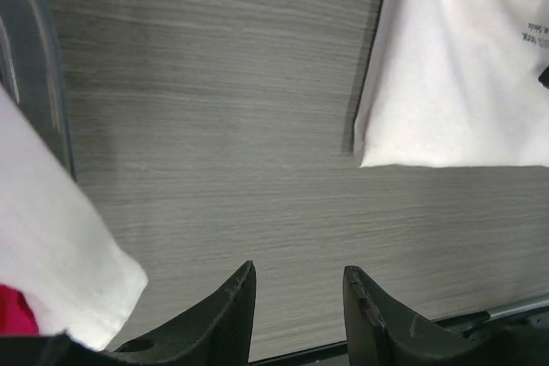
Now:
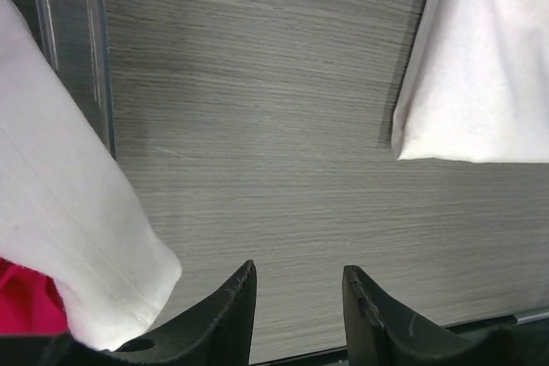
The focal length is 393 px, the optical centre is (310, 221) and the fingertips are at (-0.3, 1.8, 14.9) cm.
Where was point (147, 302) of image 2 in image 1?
[114, 311]
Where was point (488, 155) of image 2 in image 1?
[447, 160]
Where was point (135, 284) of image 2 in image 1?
[101, 294]
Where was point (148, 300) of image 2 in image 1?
[115, 309]
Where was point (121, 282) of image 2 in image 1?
[87, 293]
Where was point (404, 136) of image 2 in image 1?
[365, 145]
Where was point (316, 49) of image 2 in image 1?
[276, 66]
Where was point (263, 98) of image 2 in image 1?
[227, 113]
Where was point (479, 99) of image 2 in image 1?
[435, 109]
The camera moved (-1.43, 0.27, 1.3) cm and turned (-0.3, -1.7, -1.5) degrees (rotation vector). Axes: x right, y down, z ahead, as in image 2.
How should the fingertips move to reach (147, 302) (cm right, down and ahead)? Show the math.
In image 1: (114, 311)
Lens distortion: small
Corrected for the turn = (114, 311) rotated by (0.3, 1.7, 1.5) degrees = (126, 303)
Disparity in x = 126 - 147 = -21 px
Pixels from centre = 126 - 310 = -184 px
Depth = (focal length × move right - pixels from centre × move ahead) / disparity = (393 × (-1.43) - (-184) × 1.3) / (-21) = (-561.99 - (-239.2)) / (-21) = -322.79 / (-21) = 15.4 cm
Right of the camera = (x - centre x) × depth / focal length = (147 - 310) × 15.4 / 393 = -6.4 cm
Down from the camera = (y - centre y) × depth / focal length = (302 - 221) × 15.4 / 393 = 3.2 cm
Offset = (right, down, depth) - fingertips = (-6.4, 3.2, 15.4) - (-0.3, 1.8, 14.9) = (-6.1, 1.4, 0.5) cm
Is that point where the fingertips would close? no
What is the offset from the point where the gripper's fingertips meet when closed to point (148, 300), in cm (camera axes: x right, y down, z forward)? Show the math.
In image 1: (115, 309)
Lens distortion: small
Corrected for the turn = (115, 309) rotated by (0.3, 1.7, 1.5) degrees = (127, 301)
Disparity in x = 127 - 148 = -21 px
Pixels from centre = 127 - 310 = -183 px
Depth = (focal length × move right - pixels from centre × move ahead) / disparity = (393 × (-1.43) - (-183) × 1.3) / (-21) = (-561.99 - (-237.9)) / (-21) = -324.09 / (-21) = 15.4 cm
Right of the camera = (x - centre x) × depth / focal length = (148 - 310) × 15.4 / 393 = -6.3 cm
Down from the camera = (y - centre y) × depth / focal length = (300 - 221) × 15.4 / 393 = 3.1 cm
Offset = (right, down, depth) - fingertips = (-6.3, 3.1, 15.4) - (-0.3, 1.8, 14.9) = (-6.0, 1.3, 0.5) cm
Is that point where the fingertips would close? no
